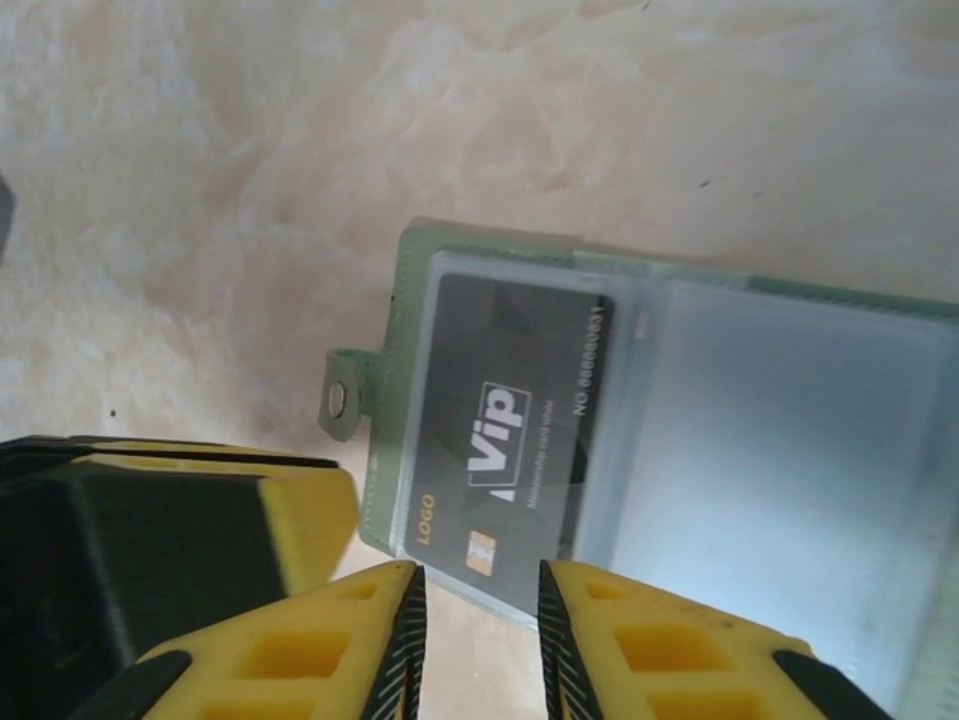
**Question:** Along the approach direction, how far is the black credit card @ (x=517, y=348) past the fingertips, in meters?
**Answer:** about 0.081 meters

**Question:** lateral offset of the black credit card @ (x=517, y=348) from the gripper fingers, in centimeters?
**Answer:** right by 1.0 centimeters

